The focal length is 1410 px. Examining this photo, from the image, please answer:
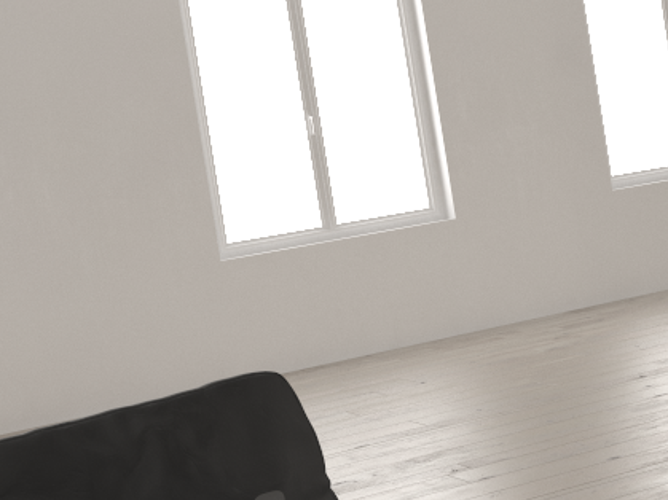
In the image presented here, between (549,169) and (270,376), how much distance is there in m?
8.16

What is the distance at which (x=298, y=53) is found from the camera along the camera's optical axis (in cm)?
984

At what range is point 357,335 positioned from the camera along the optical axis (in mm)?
9833

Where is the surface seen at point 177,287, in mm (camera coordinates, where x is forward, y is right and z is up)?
(9363, -1028, -243)

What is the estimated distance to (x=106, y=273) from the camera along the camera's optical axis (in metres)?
9.19

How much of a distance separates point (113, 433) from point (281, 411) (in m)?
0.31

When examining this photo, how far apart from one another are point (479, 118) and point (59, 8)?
3094mm

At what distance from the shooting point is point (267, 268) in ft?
31.5

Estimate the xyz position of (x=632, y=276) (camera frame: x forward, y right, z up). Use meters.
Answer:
(10.66, 2.27, -0.20)

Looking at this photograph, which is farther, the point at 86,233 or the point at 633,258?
the point at 633,258

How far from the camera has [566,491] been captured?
5.18 metres

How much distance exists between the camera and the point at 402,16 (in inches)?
399

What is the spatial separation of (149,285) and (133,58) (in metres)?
1.50

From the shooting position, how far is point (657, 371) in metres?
7.31

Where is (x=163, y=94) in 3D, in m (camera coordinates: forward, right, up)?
(9.34, -1.13, 1.03)

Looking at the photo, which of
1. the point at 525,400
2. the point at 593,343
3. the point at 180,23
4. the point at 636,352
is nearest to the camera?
the point at 525,400

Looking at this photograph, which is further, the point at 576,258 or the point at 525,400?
the point at 576,258

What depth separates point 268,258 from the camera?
959cm

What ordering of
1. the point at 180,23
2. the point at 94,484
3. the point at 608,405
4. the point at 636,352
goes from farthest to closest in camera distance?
the point at 180,23, the point at 636,352, the point at 608,405, the point at 94,484

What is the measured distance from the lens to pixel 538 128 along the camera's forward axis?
1037 cm

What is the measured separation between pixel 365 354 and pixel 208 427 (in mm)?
7521

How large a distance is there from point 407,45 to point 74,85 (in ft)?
8.11

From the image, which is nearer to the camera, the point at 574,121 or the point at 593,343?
the point at 593,343
